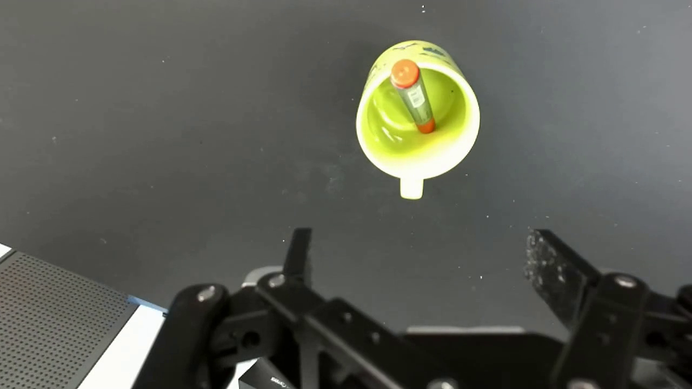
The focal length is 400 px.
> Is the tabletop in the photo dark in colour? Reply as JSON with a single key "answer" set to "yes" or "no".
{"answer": "yes"}
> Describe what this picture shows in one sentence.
A black gripper reaches toward a yellow-green mug on a dark surface, with an orange-capped, marker-like tube standing inside the mug.
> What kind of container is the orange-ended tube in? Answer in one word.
Mug
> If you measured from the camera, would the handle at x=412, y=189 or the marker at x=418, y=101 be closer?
The marker.
